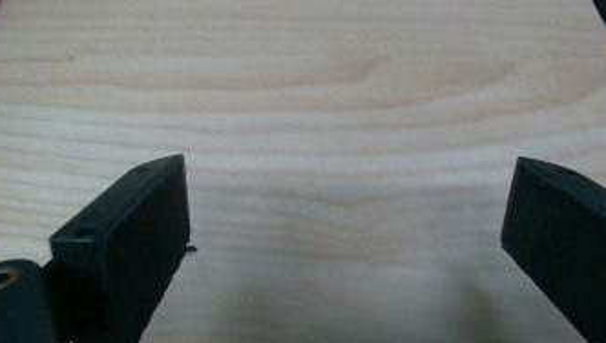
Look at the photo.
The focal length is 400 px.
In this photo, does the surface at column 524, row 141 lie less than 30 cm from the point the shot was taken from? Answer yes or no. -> Yes
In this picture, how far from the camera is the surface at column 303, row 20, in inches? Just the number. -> 7.0
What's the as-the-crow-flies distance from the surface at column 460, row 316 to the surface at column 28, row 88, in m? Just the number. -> 0.186
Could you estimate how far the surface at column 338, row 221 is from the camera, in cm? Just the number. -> 12.5
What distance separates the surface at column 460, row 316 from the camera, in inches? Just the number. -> 4.3
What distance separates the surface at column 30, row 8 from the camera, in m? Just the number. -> 0.200
